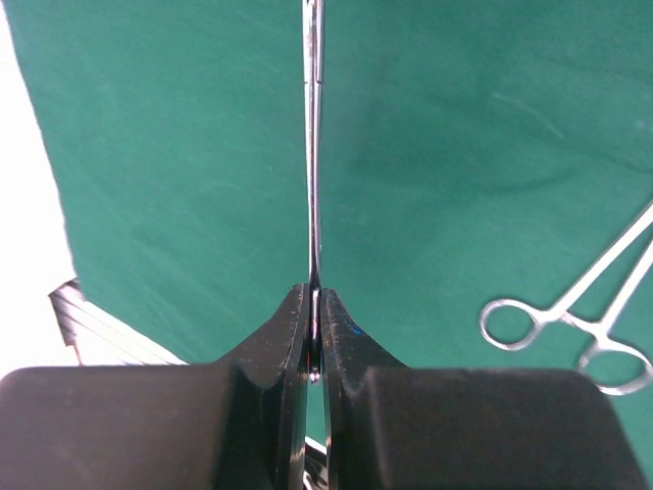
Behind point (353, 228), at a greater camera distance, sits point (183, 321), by 12.4 cm.
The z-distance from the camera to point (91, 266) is 37.4 cm.
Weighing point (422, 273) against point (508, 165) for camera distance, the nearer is point (508, 165).
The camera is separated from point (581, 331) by 18.7 cm.
